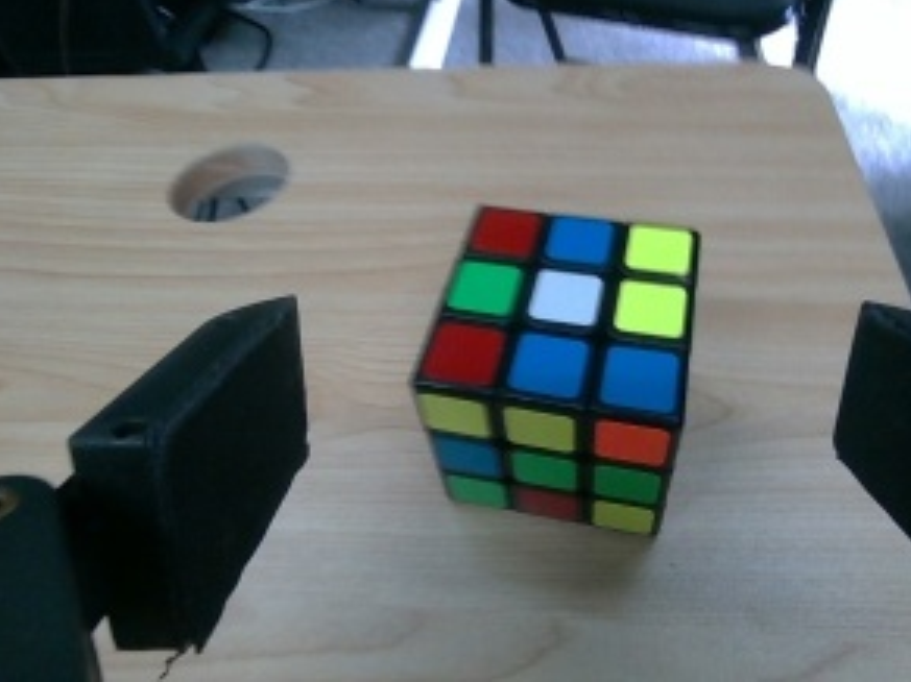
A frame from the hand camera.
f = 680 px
The scrambled colour cube width?
(a) 8.0 centimetres (b) 5.4 centimetres
=> b
Please tell me the depth of the scrambled colour cube as seen from the camera.
(a) 4.3 centimetres (b) 7.7 centimetres (c) 14.0 centimetres
=> c
